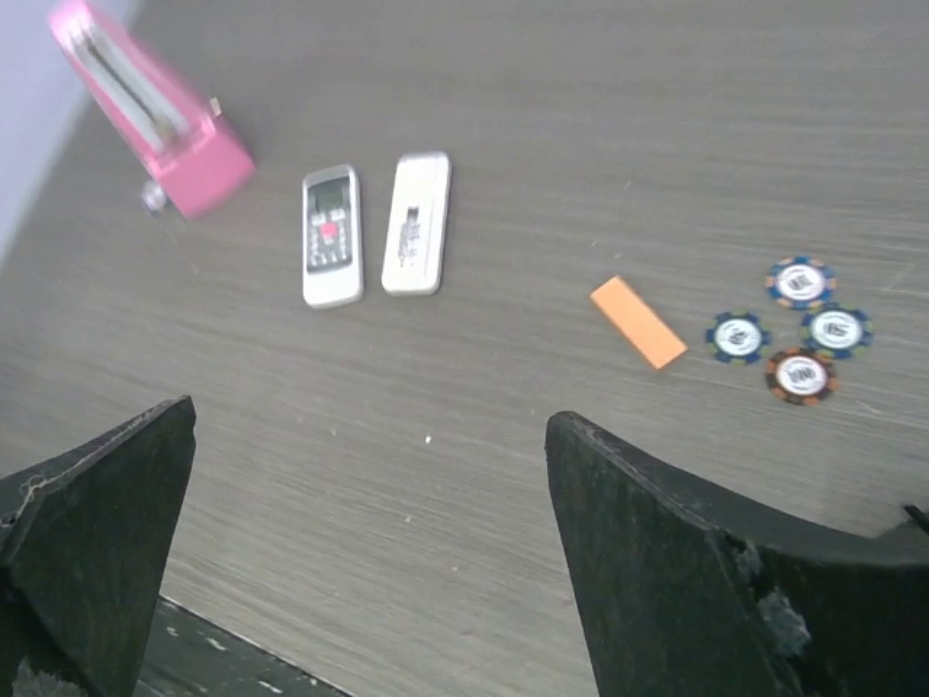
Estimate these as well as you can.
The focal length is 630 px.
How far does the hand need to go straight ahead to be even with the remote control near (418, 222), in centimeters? 35
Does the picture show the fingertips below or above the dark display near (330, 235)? below
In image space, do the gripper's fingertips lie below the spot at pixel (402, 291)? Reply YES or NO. YES
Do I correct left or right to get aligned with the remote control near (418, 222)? right
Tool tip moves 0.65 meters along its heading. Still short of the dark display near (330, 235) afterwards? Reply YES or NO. NO
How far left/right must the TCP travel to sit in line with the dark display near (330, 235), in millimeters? 43 to the left
